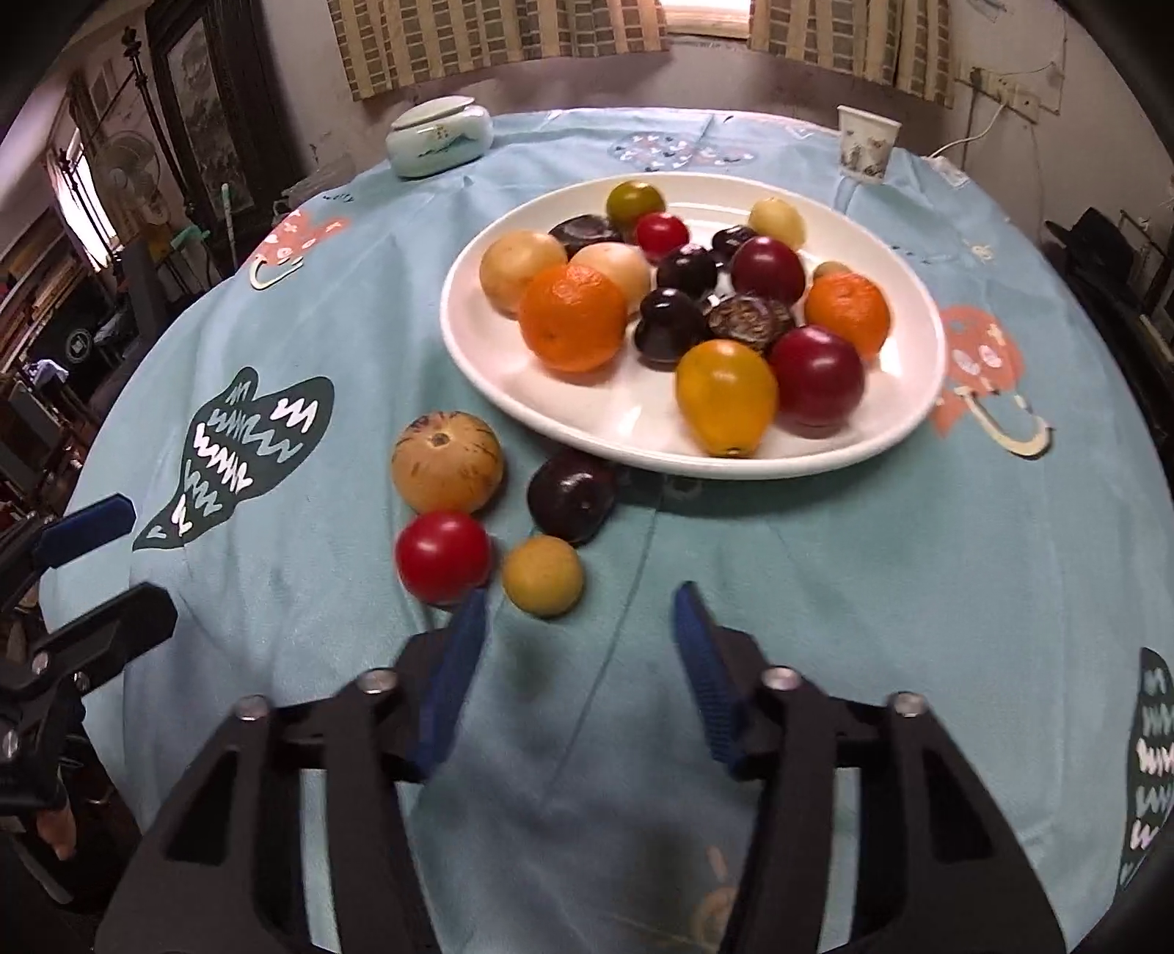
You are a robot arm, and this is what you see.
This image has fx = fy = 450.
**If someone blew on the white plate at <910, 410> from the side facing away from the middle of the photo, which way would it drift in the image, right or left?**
left

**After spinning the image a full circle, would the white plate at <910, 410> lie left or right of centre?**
right

